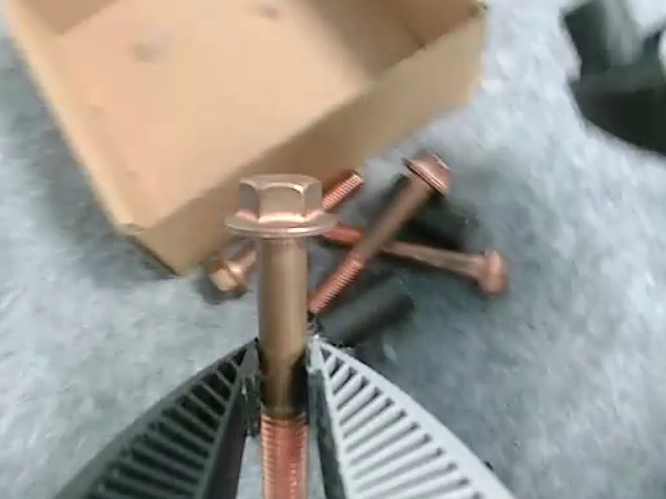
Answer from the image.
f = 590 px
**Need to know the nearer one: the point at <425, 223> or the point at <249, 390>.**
The point at <249, 390> is in front.

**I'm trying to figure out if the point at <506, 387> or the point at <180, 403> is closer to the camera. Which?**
Should be the point at <180, 403>.

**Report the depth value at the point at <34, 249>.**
I'd say 262 millimeters.

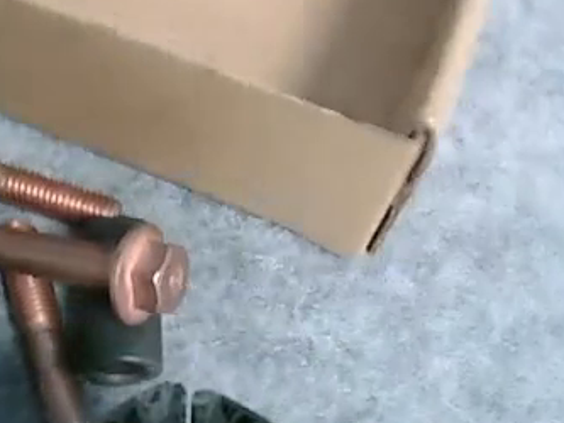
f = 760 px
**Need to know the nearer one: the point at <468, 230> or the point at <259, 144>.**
The point at <259, 144> is in front.

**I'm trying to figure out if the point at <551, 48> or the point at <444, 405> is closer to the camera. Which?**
Should be the point at <444, 405>.

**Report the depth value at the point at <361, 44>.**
I'd say 218 millimeters.

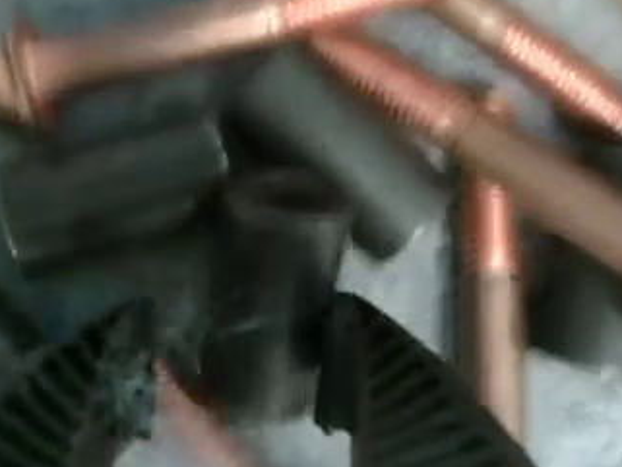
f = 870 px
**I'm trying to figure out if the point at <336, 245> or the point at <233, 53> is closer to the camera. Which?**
Should be the point at <336, 245>.

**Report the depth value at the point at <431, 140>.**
I'd say 135 millimeters.

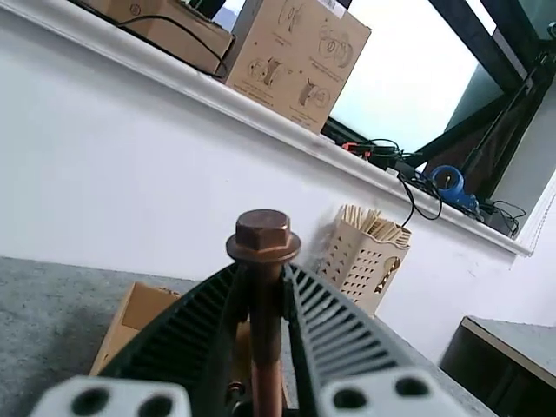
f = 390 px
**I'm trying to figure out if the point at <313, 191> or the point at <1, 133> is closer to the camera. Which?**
Should be the point at <1, 133>.

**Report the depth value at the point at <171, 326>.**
I'd say 92 millimeters.

